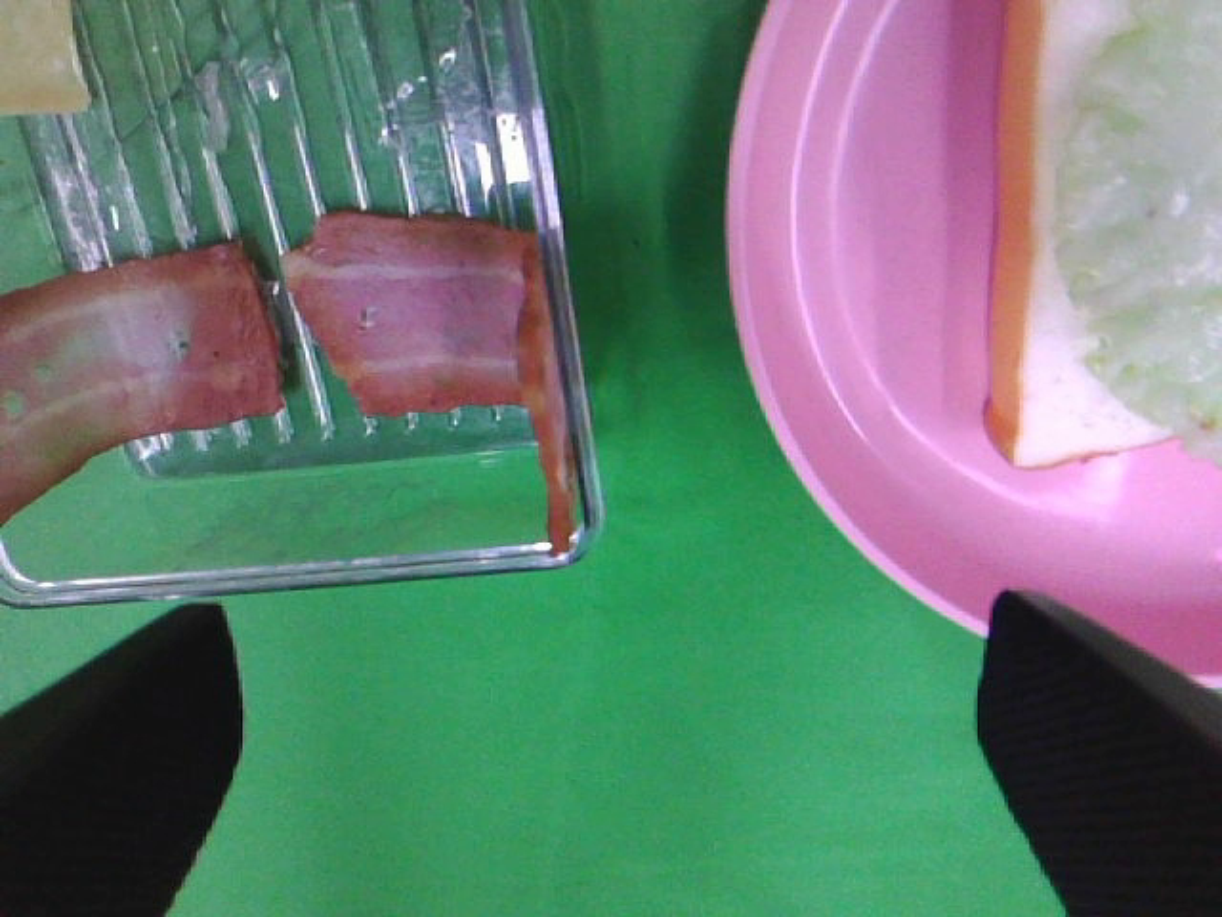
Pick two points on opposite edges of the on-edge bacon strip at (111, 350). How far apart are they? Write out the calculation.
Physical size ≈ 4.1 cm
Opposite edges: (86, 273), (140, 436)
Apparent size = sqrt((140 - 86)^2 + (436 - 273)^2) = 172 px
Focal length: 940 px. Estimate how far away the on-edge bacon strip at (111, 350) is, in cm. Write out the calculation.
Distance from the camera = focal length * physical size / apparent size = 940 * 4.1 / 172 = 22.4 cm
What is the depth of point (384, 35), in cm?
20.6
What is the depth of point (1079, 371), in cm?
19.5
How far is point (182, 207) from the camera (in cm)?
22.1
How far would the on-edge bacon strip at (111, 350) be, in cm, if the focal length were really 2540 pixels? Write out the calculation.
Distance from the camera = focal length * physical size / apparent size = 2540 * 4.1 / 172 = 60.5 cm
